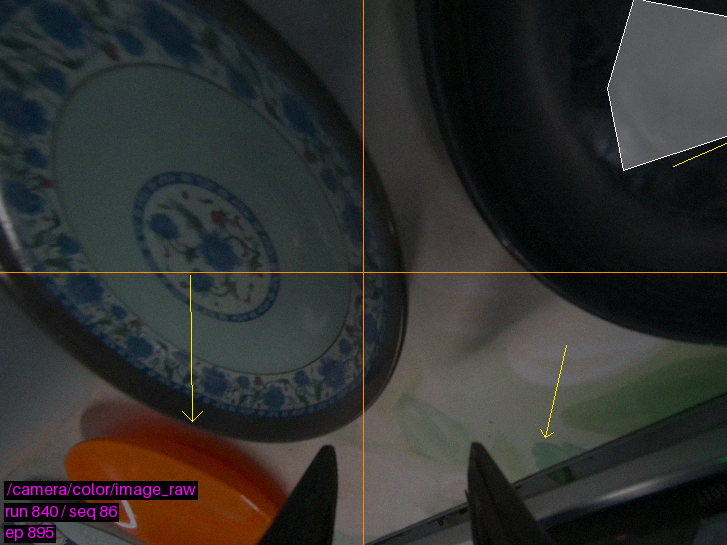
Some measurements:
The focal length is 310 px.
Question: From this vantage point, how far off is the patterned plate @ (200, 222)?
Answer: About 11.1 centimeters from the camera.

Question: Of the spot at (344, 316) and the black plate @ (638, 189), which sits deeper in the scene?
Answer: The spot at (344, 316), I'd say.

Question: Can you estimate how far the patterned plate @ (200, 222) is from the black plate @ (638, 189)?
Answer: 12.9 centimeters

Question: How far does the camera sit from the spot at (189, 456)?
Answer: Looks like 17.6 centimeters.

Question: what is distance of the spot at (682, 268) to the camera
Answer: 7.2 centimeters from the camera.

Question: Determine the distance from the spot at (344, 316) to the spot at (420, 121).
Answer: Estimated: 6.7 centimeters.

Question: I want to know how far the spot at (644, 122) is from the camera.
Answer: I'd estimate 6.3 centimeters.

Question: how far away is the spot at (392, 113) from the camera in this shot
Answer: Looks like 8.1 centimeters.

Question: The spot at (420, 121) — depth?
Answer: Close to 7.9 centimeters.

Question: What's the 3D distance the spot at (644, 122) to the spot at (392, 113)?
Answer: approx 5.8 centimeters

